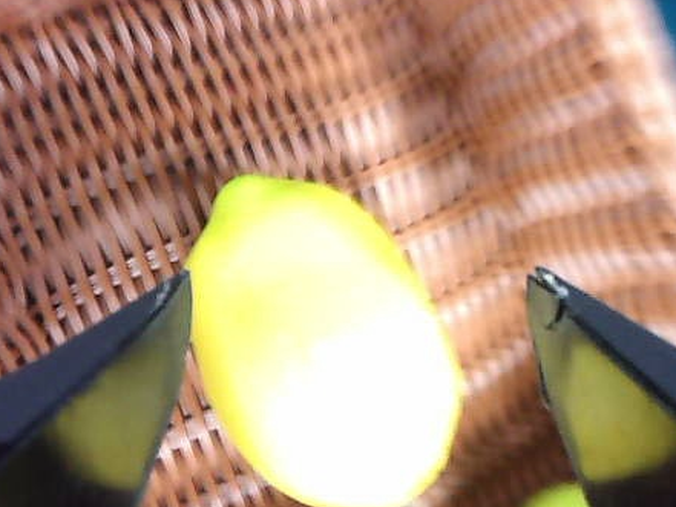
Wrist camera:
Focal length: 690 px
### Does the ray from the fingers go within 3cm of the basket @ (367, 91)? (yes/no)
Yes

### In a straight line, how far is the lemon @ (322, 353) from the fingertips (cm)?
3.6cm

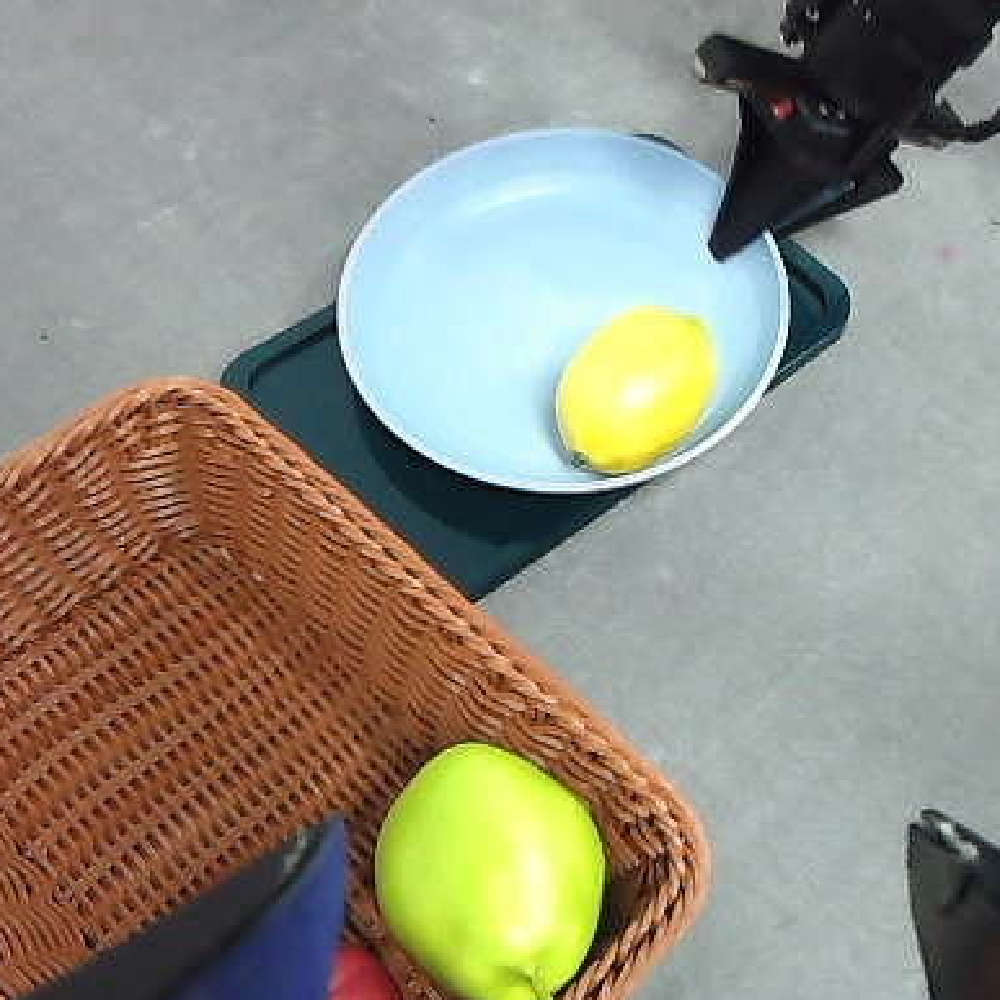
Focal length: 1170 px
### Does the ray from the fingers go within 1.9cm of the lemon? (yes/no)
Yes

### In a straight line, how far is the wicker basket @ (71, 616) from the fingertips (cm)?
39.6cm

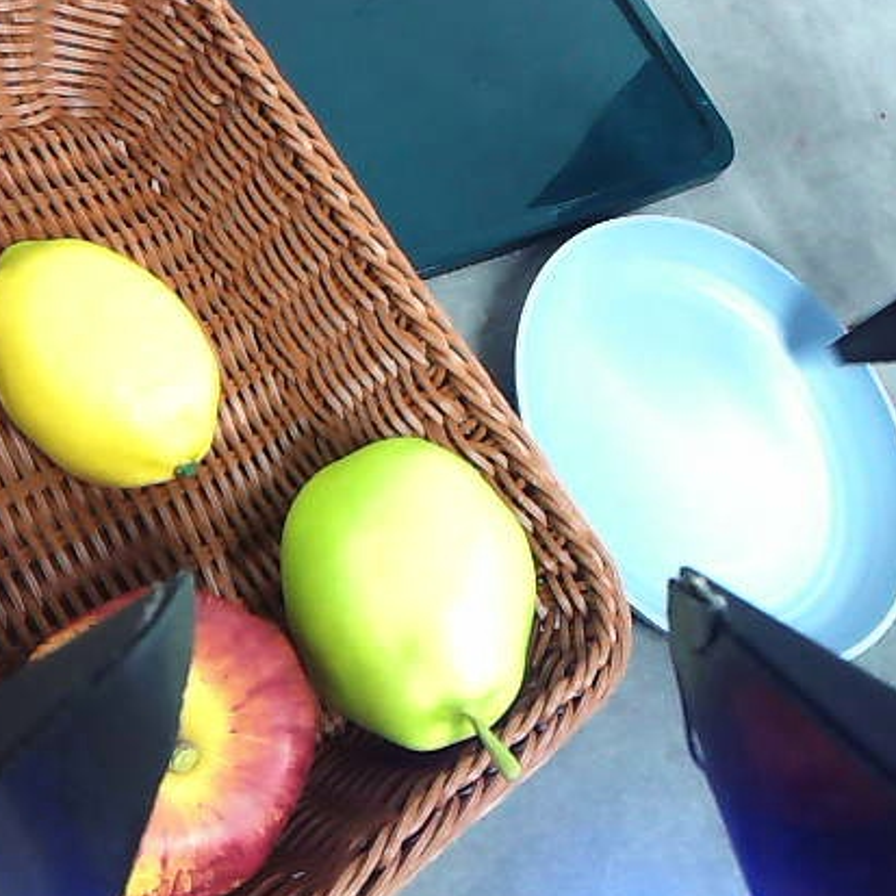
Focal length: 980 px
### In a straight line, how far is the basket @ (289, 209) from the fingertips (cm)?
22.4cm

